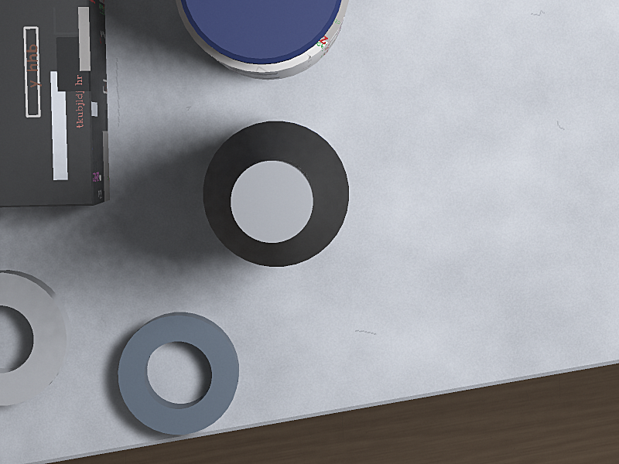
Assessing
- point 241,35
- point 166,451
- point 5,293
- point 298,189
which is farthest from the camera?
point 166,451

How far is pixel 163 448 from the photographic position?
179.3 cm

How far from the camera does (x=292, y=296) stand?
98.2 cm

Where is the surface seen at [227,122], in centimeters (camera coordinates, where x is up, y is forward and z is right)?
(5.2, 97.8, -3.9)

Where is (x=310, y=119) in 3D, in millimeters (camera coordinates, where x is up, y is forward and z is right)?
(54, 978, 1)

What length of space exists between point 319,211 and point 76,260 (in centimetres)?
20.7

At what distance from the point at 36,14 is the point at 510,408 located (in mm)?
970

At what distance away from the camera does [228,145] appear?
834mm

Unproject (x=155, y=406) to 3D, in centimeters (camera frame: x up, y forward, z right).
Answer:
(-8.2, 96.5, -7.3)

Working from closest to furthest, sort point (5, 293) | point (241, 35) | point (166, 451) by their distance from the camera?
1. point (241, 35)
2. point (5, 293)
3. point (166, 451)

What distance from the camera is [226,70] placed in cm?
97.7

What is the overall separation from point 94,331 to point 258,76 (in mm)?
152

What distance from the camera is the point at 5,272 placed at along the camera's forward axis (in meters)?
0.964

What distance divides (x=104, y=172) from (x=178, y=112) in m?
0.050

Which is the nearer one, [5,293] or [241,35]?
[241,35]

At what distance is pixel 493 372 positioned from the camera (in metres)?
0.984

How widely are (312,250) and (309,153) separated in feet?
0.138

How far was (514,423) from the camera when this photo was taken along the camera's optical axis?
1.792 metres

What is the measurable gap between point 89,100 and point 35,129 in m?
0.027

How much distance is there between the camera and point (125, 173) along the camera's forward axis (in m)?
0.979

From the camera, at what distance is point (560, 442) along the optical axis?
1793mm

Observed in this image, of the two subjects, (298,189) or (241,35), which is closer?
(298,189)

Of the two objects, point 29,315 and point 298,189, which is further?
point 29,315
